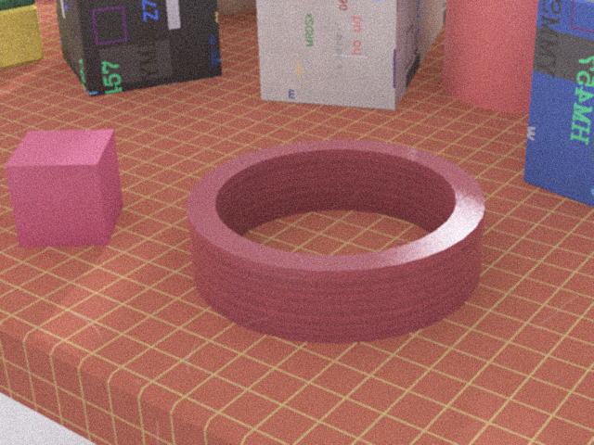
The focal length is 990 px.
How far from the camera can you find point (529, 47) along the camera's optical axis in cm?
42.3

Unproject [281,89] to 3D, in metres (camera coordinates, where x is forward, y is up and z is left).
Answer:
(0.456, 0.061, 0.007)

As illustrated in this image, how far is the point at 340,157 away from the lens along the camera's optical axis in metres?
0.349

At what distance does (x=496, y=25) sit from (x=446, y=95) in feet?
0.152

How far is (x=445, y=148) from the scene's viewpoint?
0.406 m

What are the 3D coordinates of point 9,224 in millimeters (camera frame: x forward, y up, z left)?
(357, -1, 103)

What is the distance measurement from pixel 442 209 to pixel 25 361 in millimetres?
141

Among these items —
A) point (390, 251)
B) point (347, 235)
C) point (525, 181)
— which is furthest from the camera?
point (525, 181)

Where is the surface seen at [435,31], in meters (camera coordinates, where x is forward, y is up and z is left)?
(0.536, 0.103, -0.075)

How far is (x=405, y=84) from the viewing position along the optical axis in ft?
1.518

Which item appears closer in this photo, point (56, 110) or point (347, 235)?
point (347, 235)

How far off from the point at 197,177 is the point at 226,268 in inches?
4.20

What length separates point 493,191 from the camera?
36.9 centimetres

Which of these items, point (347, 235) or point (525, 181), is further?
point (525, 181)

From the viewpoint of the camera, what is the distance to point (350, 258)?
0.279 metres

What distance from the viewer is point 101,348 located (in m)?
0.285

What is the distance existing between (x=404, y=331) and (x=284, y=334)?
3.5cm

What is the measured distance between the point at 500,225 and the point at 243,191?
3.54 inches

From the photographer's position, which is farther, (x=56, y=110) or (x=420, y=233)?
(x=56, y=110)

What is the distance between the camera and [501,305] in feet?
0.981

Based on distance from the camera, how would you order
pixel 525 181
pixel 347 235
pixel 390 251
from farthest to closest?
pixel 525 181 → pixel 347 235 → pixel 390 251

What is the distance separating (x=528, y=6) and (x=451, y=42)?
0.045m

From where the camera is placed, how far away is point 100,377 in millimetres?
275
